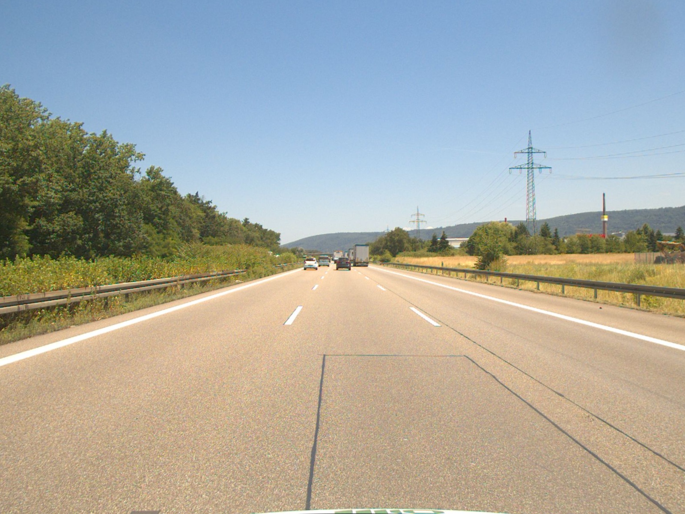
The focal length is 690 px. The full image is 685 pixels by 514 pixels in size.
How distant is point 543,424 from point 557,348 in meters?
5.87

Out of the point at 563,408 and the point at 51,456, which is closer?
the point at 51,456

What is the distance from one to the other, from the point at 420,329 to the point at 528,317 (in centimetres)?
434

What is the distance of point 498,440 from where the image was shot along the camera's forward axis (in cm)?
587

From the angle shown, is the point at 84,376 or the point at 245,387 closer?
the point at 245,387

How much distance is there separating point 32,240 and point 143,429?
79.6m

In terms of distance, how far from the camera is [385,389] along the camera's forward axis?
26.4 ft

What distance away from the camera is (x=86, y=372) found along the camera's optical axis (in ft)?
30.0

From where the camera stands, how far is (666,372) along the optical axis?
9.46m

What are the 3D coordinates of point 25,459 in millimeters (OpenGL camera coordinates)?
(-2394, -1458, -5268)

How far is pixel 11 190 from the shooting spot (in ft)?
191

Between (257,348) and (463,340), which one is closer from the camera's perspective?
(257,348)

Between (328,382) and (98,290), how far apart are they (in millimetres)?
10526

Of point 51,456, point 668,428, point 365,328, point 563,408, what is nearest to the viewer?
point 51,456

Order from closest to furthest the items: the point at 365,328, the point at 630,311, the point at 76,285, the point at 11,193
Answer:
the point at 365,328
the point at 76,285
the point at 630,311
the point at 11,193

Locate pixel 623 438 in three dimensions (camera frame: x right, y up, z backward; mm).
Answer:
(2454, -1510, -6009)

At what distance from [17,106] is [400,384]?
273 ft

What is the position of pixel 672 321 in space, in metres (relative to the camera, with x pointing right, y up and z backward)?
(8.30, -1.54, -17.26)

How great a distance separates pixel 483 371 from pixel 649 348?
4234mm

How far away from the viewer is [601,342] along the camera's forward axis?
42.5 ft

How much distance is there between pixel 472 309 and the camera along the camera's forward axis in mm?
21160

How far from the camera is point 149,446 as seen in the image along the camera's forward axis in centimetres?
565

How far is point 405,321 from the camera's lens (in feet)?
56.3
